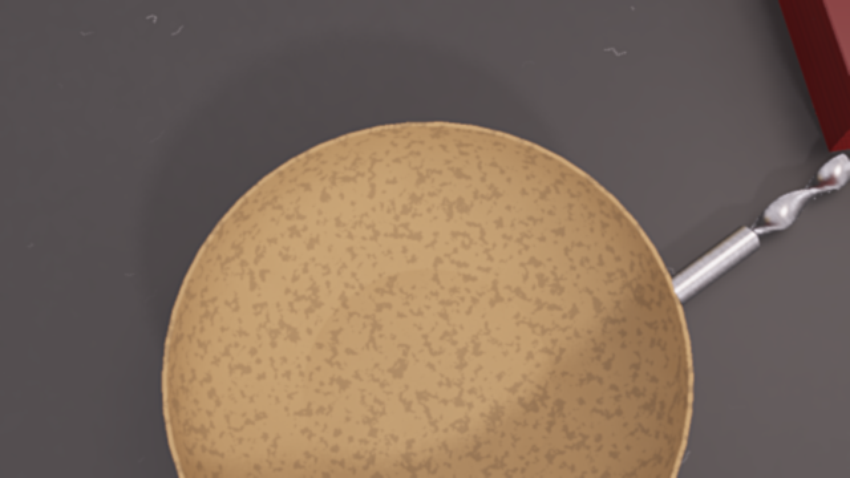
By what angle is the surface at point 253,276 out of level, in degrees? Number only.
45

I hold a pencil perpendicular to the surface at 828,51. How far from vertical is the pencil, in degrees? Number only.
90

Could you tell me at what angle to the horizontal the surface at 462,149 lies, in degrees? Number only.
77

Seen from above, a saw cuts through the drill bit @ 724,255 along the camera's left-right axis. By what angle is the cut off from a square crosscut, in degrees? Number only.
56

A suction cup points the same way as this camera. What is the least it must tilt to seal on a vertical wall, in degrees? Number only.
70

